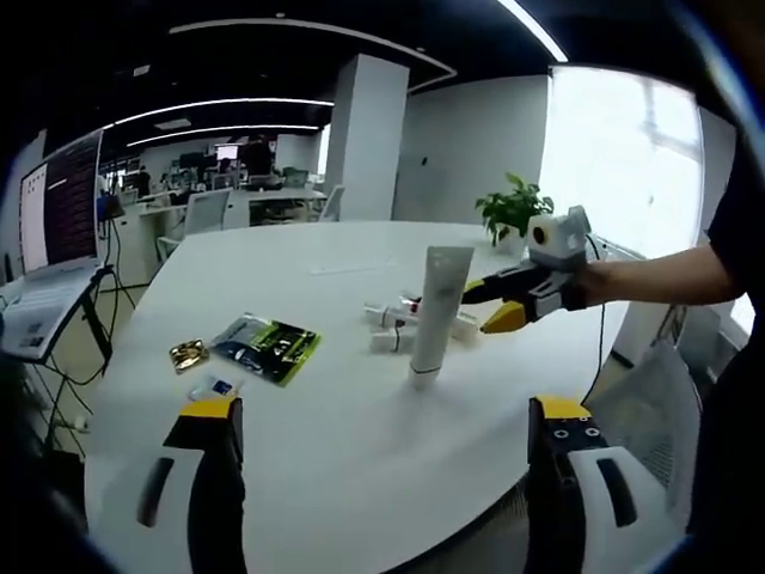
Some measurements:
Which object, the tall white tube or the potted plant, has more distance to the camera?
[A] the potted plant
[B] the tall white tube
A

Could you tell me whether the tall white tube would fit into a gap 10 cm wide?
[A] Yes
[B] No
A

